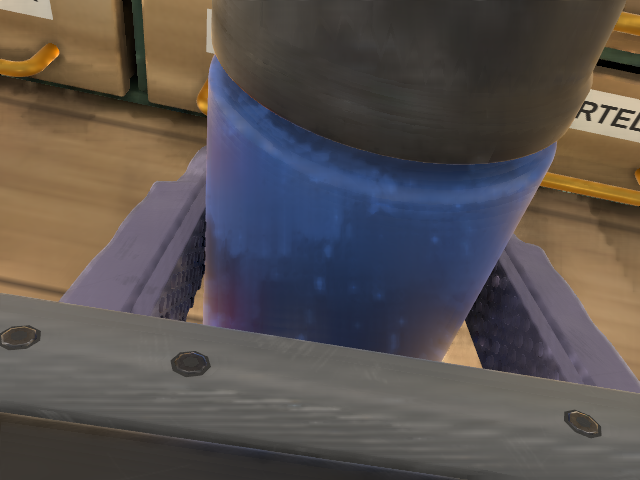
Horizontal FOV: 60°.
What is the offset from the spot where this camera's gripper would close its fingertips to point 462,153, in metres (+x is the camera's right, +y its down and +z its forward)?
(0.015, -0.001, -0.097)

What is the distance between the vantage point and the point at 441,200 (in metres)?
0.095

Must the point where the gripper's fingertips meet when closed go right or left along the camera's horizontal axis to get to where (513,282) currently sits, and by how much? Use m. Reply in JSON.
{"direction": "right", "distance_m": 0.037}

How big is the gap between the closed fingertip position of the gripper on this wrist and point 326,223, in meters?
0.086

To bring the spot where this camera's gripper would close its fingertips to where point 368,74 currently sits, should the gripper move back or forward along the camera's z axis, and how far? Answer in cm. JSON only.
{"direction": "back", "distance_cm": 10.4}

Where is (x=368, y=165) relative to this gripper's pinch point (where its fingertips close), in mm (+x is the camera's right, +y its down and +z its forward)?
(1, 0, -90)

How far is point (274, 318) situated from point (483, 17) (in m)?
0.076

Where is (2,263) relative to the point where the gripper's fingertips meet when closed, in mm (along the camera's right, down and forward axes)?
(-183, 26, 123)

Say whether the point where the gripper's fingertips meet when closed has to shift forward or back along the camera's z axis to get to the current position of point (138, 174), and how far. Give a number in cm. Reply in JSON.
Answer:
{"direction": "forward", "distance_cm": 19.3}

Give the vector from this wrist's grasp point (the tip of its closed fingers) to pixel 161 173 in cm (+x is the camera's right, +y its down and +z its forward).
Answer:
(-11.6, -3.3, 19.7)

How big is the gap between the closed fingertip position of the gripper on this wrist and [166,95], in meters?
0.270

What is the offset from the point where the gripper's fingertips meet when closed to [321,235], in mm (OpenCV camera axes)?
(-7, 12, -83)

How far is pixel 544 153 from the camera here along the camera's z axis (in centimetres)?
10.9

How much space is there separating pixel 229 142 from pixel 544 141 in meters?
0.057

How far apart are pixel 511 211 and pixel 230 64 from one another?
5.9 centimetres

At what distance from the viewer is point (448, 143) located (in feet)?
0.284

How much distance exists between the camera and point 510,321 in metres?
0.125

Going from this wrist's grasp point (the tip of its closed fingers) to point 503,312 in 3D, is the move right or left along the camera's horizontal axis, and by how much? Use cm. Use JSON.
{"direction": "right", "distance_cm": 3.6}

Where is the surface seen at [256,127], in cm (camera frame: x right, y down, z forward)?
(-1.1, -2.0, 9.9)

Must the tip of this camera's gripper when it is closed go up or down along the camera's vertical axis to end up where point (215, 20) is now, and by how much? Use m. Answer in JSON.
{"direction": "up", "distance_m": 0.026}
